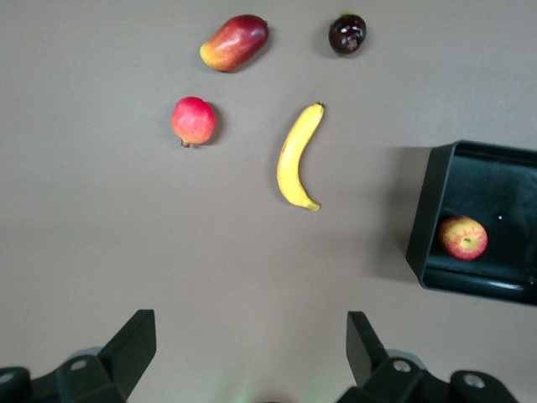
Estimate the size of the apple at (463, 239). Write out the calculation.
Actual span ≈ 7.6 cm
Edge pixels: (463, 216), (463, 260)
Apparent span = 260 − 216 = 44 px
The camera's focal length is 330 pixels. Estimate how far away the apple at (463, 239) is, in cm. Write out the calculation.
Depth = focal length × actual span ÷ apparent span = 330 × 7.6 ÷ 44 = 57.0 cm
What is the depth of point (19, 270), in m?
0.688
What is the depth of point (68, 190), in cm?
65.0
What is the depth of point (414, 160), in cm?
59.1
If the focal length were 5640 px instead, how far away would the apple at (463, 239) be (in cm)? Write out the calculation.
Depth = focal length × actual span ÷ apparent span = 5640 × 7.6 ÷ 44 = 974.2 cm
